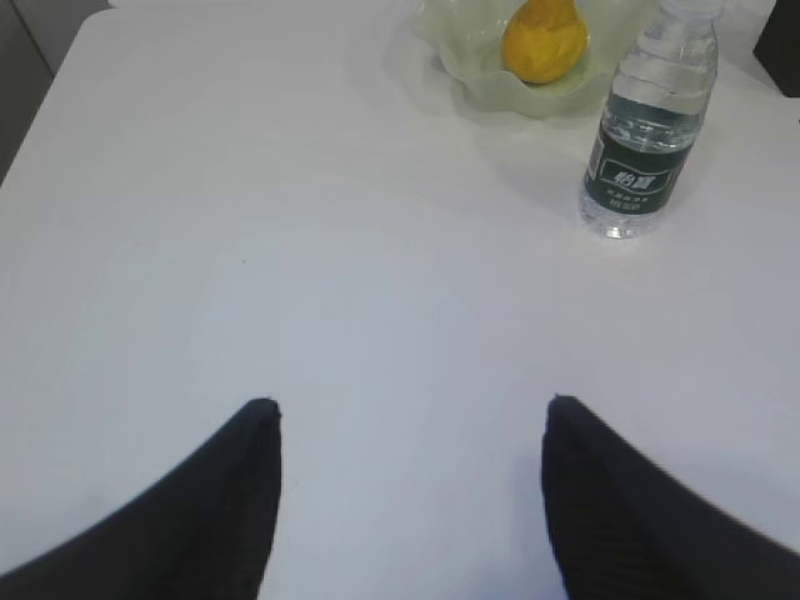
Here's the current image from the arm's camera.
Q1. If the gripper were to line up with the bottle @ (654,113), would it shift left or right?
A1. Right

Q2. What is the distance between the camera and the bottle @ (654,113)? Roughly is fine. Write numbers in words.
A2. Fourteen inches

